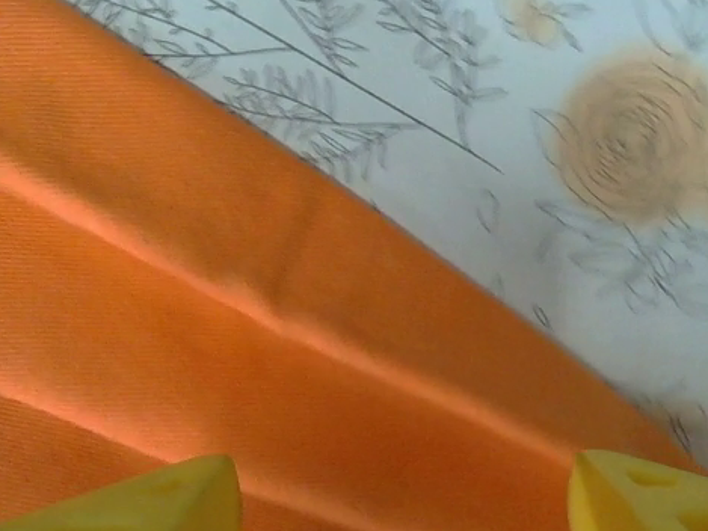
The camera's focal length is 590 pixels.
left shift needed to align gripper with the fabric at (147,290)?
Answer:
yes
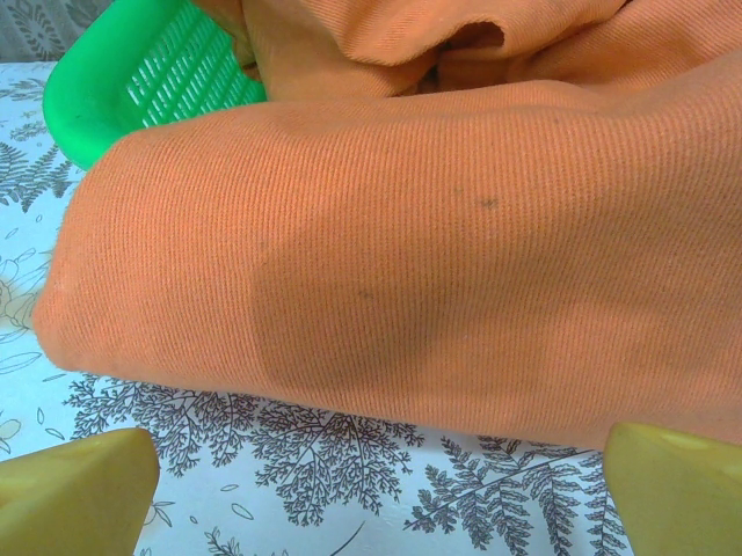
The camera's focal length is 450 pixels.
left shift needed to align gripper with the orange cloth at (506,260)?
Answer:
no
